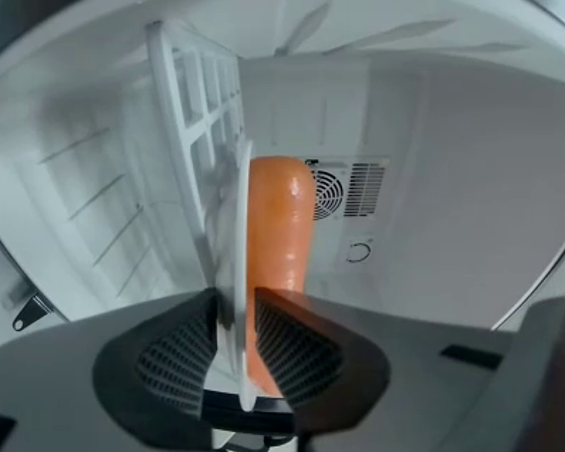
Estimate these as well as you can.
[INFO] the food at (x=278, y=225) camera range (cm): 11.0
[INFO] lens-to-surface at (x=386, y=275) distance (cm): 35.2
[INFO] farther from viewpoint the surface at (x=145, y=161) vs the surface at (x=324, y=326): surface at (x=145, y=161)
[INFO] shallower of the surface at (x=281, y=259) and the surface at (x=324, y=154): surface at (x=281, y=259)
